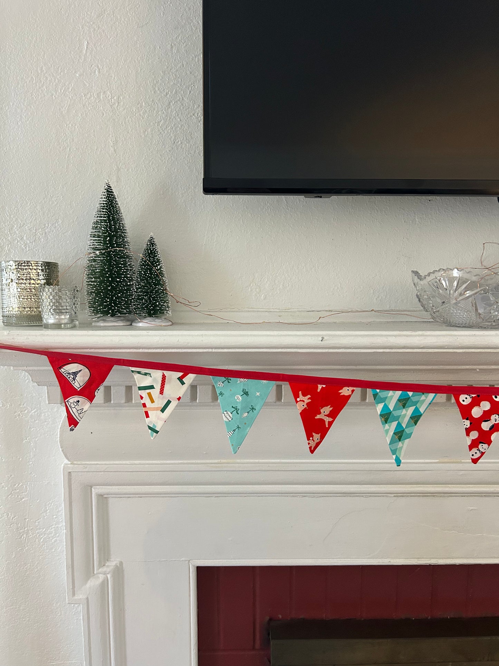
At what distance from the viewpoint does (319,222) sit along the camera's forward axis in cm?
89

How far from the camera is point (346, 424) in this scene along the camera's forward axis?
2.86 feet

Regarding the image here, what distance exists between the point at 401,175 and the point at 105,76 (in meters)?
0.61

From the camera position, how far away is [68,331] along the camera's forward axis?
72 cm

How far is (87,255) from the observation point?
819 mm

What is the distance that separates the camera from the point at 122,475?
0.88m

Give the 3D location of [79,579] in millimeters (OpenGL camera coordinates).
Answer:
(-356, -516, -892)

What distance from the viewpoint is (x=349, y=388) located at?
2.30 feet

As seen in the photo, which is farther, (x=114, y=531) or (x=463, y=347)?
(x=114, y=531)

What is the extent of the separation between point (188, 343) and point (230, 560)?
51 cm

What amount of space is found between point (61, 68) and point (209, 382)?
2.25ft

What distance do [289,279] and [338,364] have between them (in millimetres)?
225

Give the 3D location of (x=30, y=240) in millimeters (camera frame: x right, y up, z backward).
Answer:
(-447, 189, -871)

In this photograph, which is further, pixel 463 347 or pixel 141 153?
pixel 141 153

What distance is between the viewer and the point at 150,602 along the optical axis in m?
0.92

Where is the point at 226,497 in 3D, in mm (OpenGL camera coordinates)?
(-49, -345, -892)

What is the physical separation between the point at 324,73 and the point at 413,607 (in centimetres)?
114

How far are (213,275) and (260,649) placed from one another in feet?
2.81

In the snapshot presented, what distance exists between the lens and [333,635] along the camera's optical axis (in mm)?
960

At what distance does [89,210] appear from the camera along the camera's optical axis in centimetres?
87

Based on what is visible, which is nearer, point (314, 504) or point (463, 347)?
point (463, 347)
